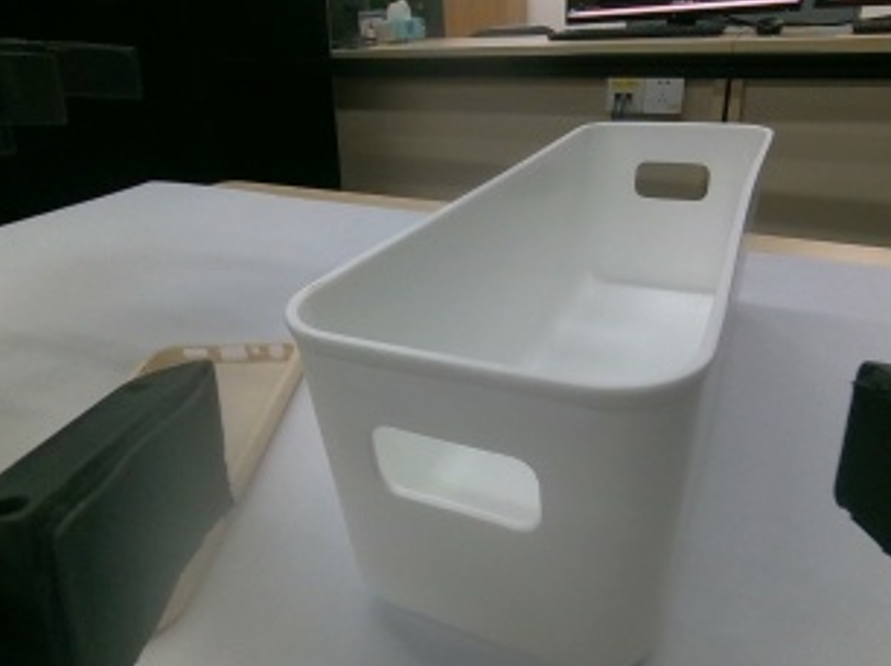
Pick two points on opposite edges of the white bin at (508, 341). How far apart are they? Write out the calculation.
True size ≈ 9.3 cm
Opposite edges: (290, 312), (693, 404)
Size in the image = √((693 - 290)² + (404 - 312)²) = 413 px
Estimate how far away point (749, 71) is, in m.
1.04
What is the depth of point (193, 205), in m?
0.60
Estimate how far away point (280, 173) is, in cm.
158.6
